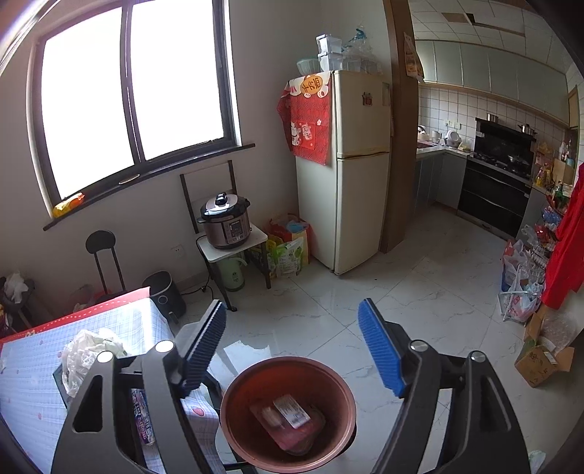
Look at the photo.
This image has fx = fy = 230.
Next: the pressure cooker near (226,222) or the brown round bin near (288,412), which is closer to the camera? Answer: the brown round bin
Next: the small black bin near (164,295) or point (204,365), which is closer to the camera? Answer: point (204,365)
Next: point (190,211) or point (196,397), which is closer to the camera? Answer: point (196,397)
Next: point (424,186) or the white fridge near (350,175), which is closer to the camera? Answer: the white fridge near (350,175)
